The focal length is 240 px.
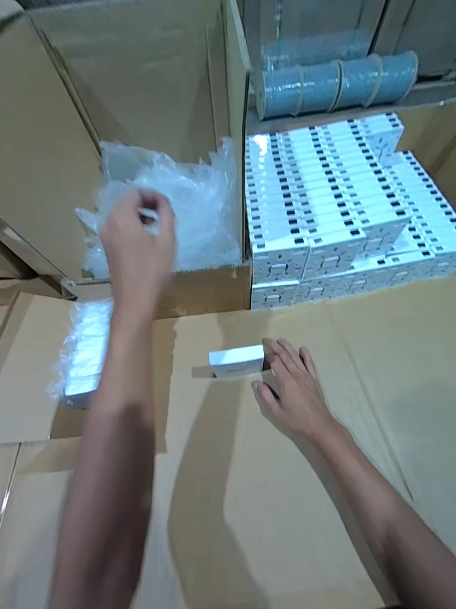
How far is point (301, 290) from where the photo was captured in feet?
1.52

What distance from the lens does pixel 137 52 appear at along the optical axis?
0.38 metres

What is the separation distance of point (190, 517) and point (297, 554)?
0.525 ft

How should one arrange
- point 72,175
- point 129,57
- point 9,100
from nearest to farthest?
point 9,100 < point 129,57 < point 72,175

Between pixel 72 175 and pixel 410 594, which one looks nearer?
pixel 410 594

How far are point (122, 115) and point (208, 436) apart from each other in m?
0.59

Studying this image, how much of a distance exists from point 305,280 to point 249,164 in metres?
0.25

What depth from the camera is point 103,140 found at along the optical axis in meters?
0.46

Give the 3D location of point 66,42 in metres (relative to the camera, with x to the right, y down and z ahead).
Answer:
(-0.238, -0.386, 0.353)

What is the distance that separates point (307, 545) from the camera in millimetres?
342

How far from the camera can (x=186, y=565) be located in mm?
317

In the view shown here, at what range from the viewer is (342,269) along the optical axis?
1.415 ft

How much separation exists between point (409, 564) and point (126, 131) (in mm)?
763

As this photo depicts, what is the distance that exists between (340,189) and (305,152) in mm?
121

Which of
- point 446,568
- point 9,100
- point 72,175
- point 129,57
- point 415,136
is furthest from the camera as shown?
point 415,136

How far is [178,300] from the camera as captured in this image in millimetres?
473

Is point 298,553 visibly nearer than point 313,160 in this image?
Yes

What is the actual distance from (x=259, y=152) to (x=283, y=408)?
1.586 ft

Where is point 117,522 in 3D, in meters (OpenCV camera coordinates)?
(-0.096, 0.188, 0.207)

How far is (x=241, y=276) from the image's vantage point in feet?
1.31

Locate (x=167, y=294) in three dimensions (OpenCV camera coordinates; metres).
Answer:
(-0.117, -0.019, 0.460)

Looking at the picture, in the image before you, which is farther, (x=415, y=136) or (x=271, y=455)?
(x=415, y=136)

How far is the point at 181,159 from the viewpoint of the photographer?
50.7 cm
